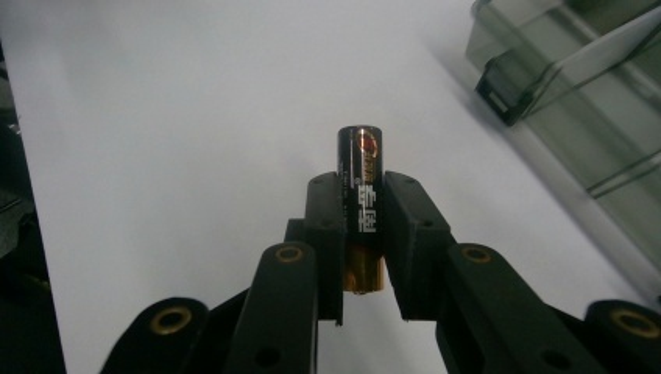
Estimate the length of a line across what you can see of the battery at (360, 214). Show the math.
Actual size ≈ 4.6 cm
Opposite edges: (360, 125), (360, 293)
Size in the image = 293 - 125 = 168 px
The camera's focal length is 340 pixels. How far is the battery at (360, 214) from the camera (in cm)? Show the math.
Depth = focal length × actual size / size in the image = 340 × 4.6 / 168 = 9.3 cm
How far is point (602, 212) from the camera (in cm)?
15.2
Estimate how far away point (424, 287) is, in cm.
7.3
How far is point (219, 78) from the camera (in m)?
0.212
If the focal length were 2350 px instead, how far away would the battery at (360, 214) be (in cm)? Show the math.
Depth = focal length × actual size / size in the image = 2350 × 4.6 / 168 = 64.3 cm
